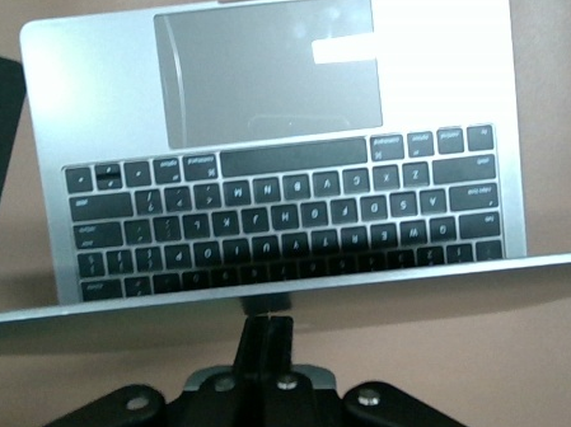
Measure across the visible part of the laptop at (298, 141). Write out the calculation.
True size: about 30.0 cm
Edge pixels: (41, 170), (515, 117)
Size in the image = sqrt((515 - 41)^2 + (170 - 117)^2) = 477 px
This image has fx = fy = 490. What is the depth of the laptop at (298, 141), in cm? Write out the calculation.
Depth = focal length * true size / size in the image = 490 * 30.0 / 477 = 30.8 cm
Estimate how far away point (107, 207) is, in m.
0.311
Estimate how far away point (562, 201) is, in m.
0.315
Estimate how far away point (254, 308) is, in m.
0.179
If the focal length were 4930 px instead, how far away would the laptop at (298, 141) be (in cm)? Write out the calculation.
Depth = focal length * true size / size in the image = 4930 * 30.0 / 477 = 310.1 cm
